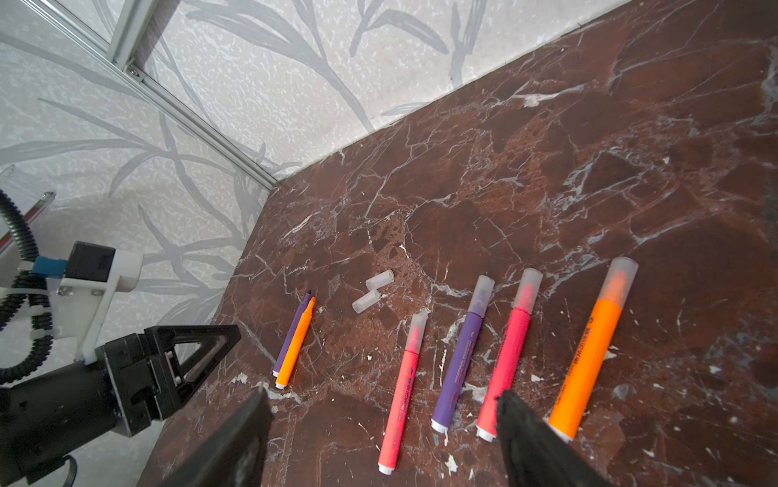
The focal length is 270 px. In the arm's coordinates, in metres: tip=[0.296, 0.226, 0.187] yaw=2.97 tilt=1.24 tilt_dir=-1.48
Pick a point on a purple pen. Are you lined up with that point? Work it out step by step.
Purple pen: at (471, 327)
Where the gripper would land if lowered straight down: (520, 444)
Gap right in the picture ≈ -0.013 m
Gap up in the picture ≈ 0.084 m
Picture right, in the arm's axes = (cos(yaw), sin(yaw)) = (cos(2.97), sin(2.97)) = (-0.985, 0.171)
Picture up, in the arm's axes = (-sin(yaw), cos(yaw)) = (-0.171, -0.985)
Move = gap right · picture right + gap up · picture up = -0.013 · (-0.985, 0.171) + 0.084 · (-0.171, -0.985) = (-0.002, -0.085) m
New position = tip + move = (0.296, 0.226) + (-0.002, -0.085) = (0.294, 0.141) m
Length of the move = √((-0.002)² + (-0.085)²) = 0.085 m
Lined up (within 0.02 m)? 0.085 ≥ 0.02, so no
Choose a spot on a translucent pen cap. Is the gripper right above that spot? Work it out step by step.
Translucent pen cap: at (533, 276)
Where the gripper would land if lowered straight down: (520, 444)
Gap right in the picture ≈ 0.051 m
Gap up in the picture ≈ 0.111 m
Picture right, in the arm's axes = (cos(yaw), sin(yaw)) = (cos(2.97), sin(2.97)) = (-0.985, 0.171)
Picture up, in the arm's axes = (-sin(yaw), cos(yaw)) = (-0.171, -0.985)
Move = gap right · picture right + gap up · picture up = 0.051 · (-0.985, 0.171) + 0.111 · (-0.171, -0.985) = (-0.069, -0.101) m
New position = tip + move = (0.296, 0.226) + (-0.069, -0.101) = (0.227, 0.125) m
Length of the move = √((-0.069)² + (-0.101)²) = 0.122 m
Lined up (within 0.02 m)? 0.122 ≥ 0.02, so no
